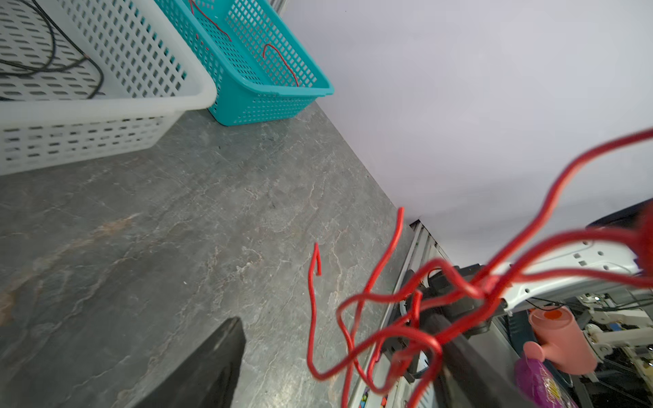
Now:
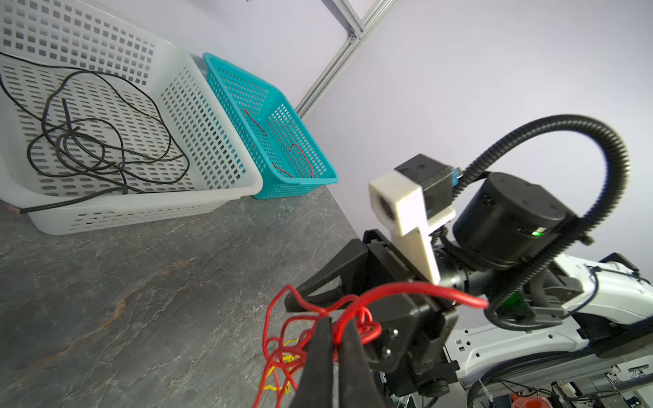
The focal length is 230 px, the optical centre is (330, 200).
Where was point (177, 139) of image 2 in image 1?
[73, 36]
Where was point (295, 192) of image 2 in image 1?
[278, 112]
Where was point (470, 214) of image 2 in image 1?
moved
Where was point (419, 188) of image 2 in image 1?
moved
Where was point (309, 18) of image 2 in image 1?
out of view
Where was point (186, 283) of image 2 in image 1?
[126, 252]
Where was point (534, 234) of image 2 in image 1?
moved
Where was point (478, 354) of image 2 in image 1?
[527, 290]
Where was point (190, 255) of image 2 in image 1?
[128, 211]
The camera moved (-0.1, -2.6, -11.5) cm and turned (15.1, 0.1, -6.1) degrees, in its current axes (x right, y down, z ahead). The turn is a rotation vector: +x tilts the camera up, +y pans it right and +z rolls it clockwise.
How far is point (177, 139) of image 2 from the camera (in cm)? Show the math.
Same point in image 1: (73, 36)
Lens distortion: small, but non-square pixels can throw off triangulation
Estimated depth ≈ 43.5 cm
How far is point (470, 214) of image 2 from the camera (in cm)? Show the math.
Same point in image 1: it moved, so can't triangulate
Estimated depth ≈ 20.0 cm
